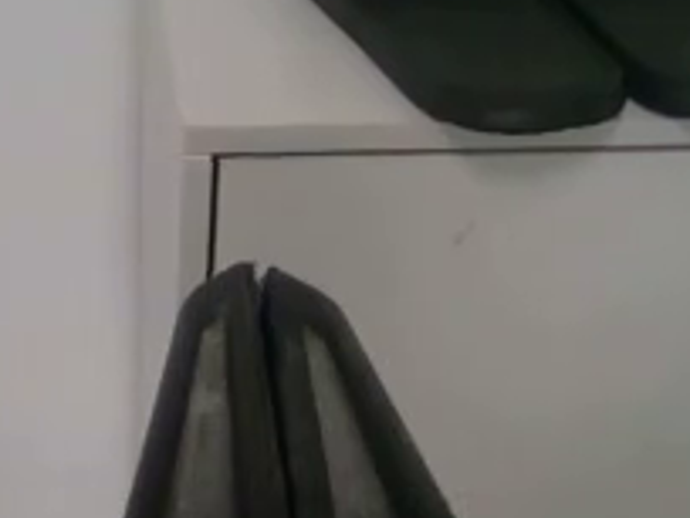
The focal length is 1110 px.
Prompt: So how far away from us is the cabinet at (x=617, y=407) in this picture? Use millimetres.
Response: Looks like 443 millimetres.

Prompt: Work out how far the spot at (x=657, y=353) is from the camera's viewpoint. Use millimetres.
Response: Close to 429 millimetres.

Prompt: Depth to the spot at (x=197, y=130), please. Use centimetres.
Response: It's about 32.4 centimetres away.

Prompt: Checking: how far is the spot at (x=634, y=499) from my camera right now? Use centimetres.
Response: Approximately 48.2 centimetres.

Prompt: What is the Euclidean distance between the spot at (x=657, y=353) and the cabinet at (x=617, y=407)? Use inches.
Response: Approximately 1.1 inches.

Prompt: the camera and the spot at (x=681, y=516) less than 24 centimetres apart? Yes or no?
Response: No.

